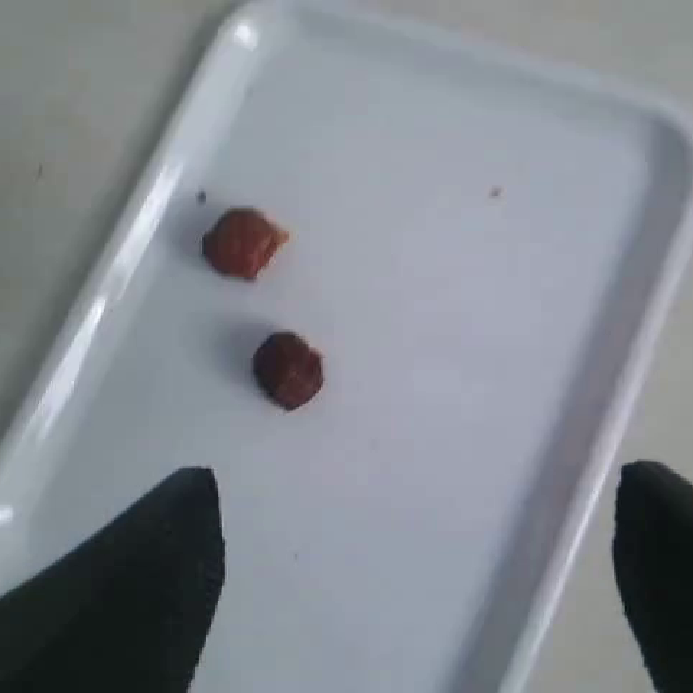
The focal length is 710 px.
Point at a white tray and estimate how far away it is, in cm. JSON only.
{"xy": [406, 513], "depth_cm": 24.3}
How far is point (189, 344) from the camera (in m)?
0.266
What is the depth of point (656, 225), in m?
0.248
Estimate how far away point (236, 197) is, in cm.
27.6
